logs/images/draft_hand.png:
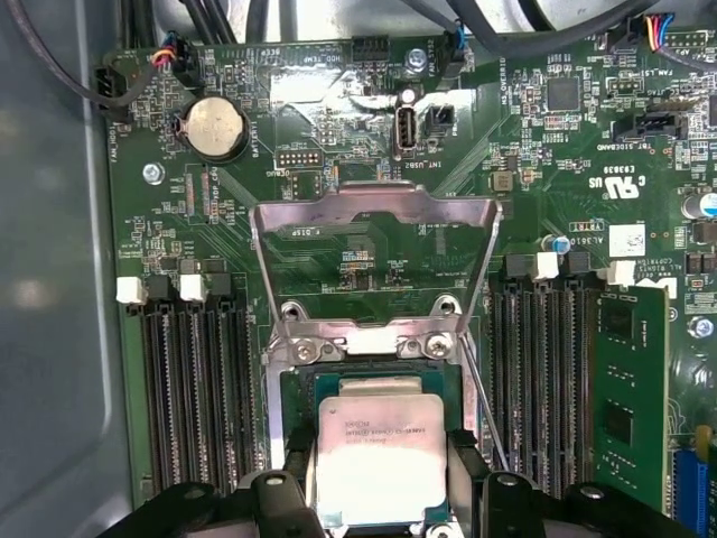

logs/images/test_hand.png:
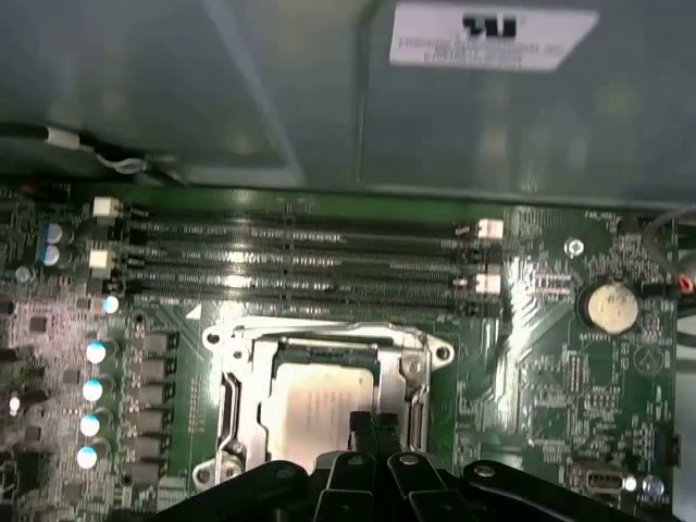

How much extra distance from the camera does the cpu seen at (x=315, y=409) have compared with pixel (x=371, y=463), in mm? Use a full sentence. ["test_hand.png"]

Measured from the camera, the cpu seen at (x=315, y=409) sits behind pixel (x=371, y=463) by 58 millimetres.

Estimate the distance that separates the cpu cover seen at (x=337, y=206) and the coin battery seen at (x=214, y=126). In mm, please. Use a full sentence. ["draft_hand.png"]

Going straight from the cpu cover seen at (x=337, y=206) to the coin battery seen at (x=214, y=126) covers 50 millimetres.

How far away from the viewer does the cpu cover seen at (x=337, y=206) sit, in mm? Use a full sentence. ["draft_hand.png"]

The camera sees the cpu cover seen at (x=337, y=206) at a depth of 158 millimetres.

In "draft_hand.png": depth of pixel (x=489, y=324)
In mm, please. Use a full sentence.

From where the picture was taken, pixel (x=489, y=324) is about 160 millimetres away.

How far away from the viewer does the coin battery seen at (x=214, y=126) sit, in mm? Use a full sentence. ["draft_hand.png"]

Measured from the camera, the coin battery seen at (x=214, y=126) is 151 millimetres away.

